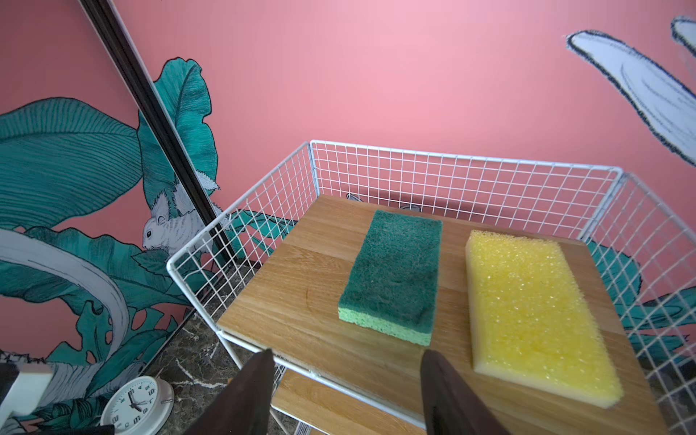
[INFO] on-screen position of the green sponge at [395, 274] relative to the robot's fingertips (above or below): Above.
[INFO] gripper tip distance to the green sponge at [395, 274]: 11.1 cm.
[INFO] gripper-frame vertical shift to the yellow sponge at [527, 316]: Down: 3.6 cm.
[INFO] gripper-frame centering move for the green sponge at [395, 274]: Right: 4.0 cm, down: 3.4 cm.
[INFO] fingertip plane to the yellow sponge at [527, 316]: 5.8 cm.
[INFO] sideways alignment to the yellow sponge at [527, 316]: Right: 12.1 cm.
